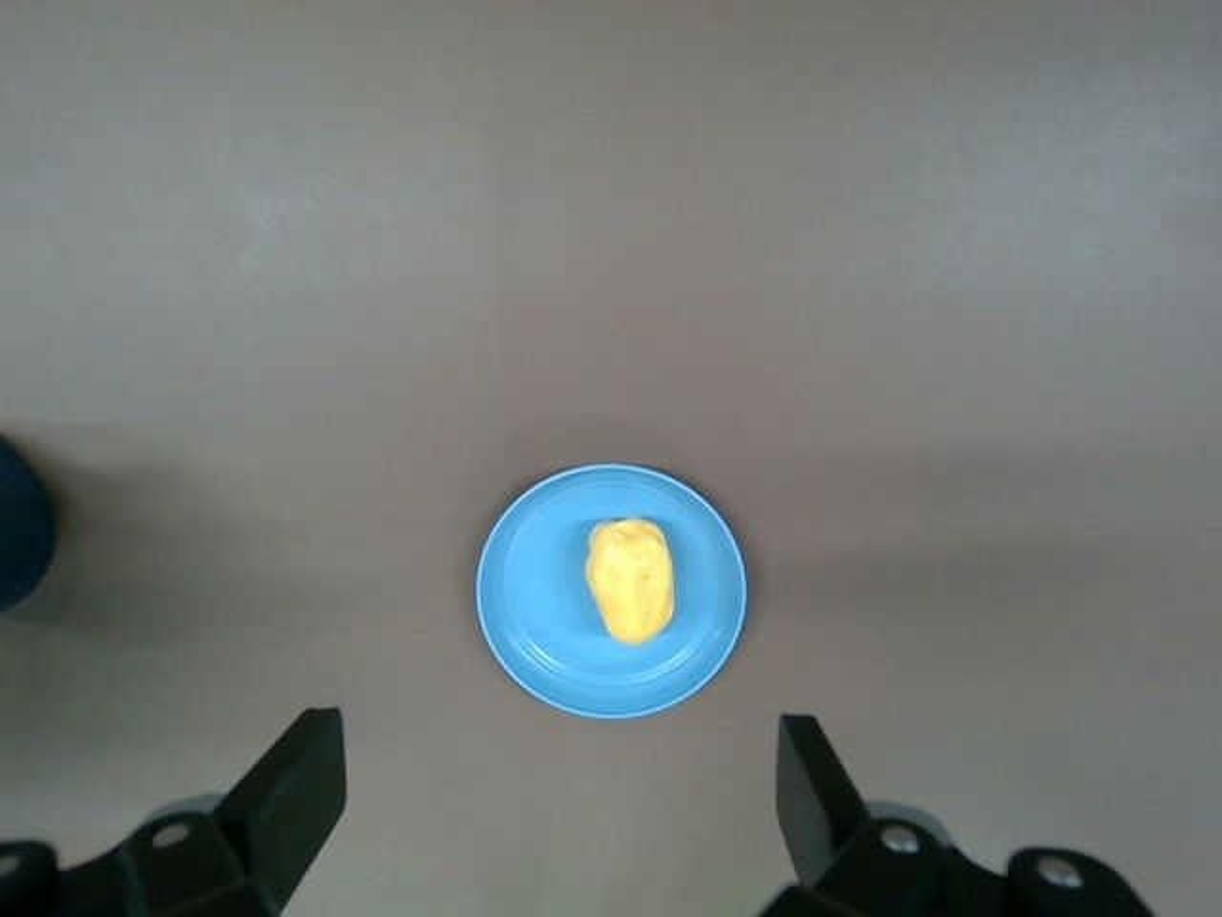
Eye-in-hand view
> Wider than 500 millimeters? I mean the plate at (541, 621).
No
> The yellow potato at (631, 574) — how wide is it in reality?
58 millimeters
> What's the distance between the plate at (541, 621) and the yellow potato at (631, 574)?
102 millimeters
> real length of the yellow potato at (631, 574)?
88 millimeters
